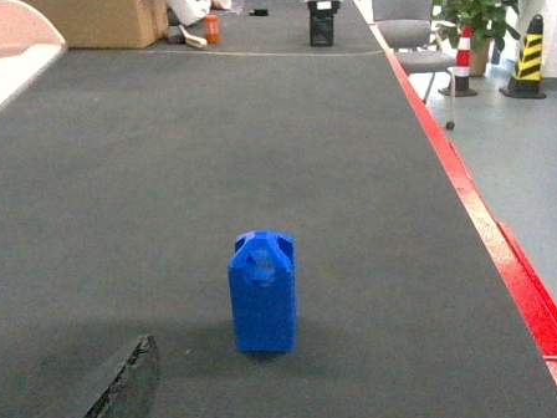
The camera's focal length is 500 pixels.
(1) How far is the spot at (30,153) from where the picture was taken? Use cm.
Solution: Relative to the camera, the spot at (30,153) sits at a depth of 79.9 cm.
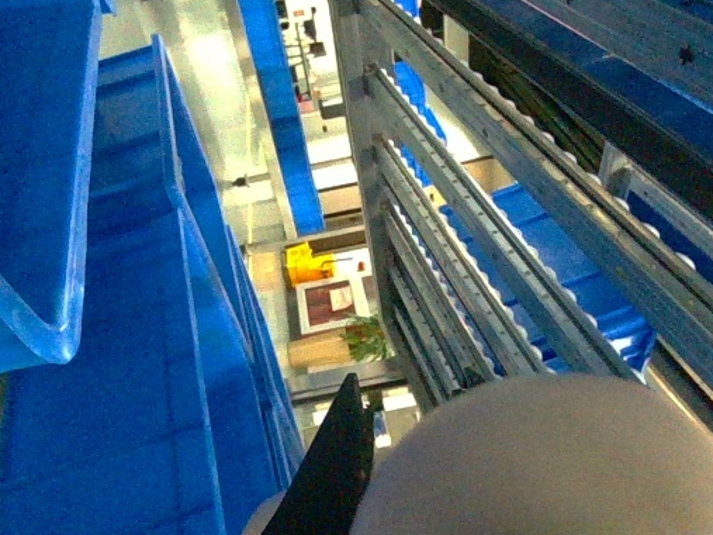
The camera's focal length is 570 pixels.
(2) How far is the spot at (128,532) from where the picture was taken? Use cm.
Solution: Relative to the camera, the spot at (128,532) sits at a depth of 38.4 cm.
